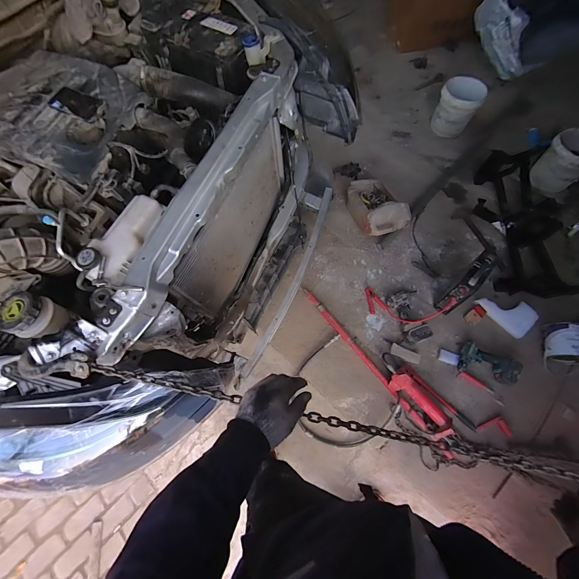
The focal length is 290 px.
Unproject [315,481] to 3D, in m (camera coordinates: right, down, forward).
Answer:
(0.112, 0.836, 1.260)

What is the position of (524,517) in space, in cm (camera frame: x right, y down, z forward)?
(90.1, 87.5, 111.3)

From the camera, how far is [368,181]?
1.695 metres

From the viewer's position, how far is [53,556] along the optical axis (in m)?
1.315

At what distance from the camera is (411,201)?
5.777ft

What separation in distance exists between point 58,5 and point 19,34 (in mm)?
158

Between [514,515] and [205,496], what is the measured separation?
1368 millimetres

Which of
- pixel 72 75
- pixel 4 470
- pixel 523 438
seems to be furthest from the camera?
pixel 523 438

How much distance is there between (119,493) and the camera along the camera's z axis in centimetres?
138.7

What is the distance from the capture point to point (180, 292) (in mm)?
740

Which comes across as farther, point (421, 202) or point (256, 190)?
point (421, 202)

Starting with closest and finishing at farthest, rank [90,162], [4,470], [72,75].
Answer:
[4,470] → [90,162] → [72,75]

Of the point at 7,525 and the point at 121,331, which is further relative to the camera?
the point at 7,525

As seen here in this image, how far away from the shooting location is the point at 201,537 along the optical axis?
0.334 meters

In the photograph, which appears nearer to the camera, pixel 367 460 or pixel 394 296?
pixel 367 460

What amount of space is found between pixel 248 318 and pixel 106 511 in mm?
1187

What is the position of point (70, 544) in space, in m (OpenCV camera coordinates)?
(-1.009, 1.177, 1.335)

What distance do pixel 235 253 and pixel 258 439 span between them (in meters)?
0.621

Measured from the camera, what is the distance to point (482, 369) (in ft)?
4.262

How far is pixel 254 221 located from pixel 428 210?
1178 mm

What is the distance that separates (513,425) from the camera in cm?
120.8

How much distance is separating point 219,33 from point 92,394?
1.047 metres

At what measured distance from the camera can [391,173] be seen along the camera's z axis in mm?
1843
